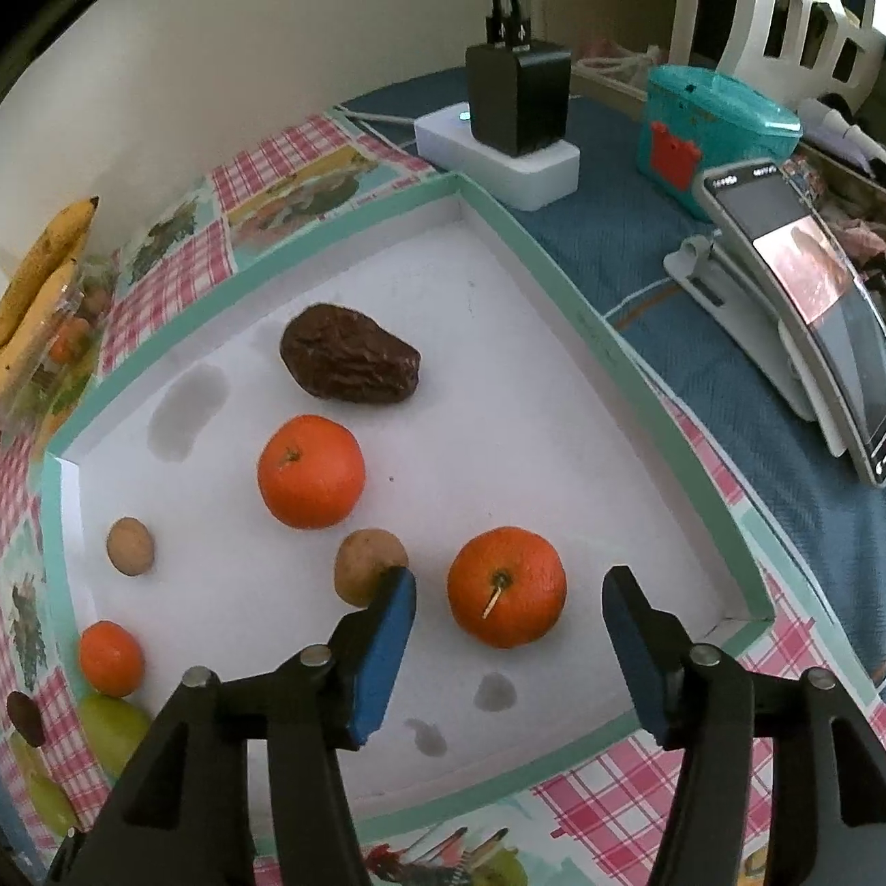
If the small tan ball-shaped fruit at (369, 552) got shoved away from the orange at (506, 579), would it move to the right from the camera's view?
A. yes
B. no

B. no

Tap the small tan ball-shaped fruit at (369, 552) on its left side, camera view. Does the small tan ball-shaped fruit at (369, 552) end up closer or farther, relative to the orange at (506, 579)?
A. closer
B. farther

A. closer

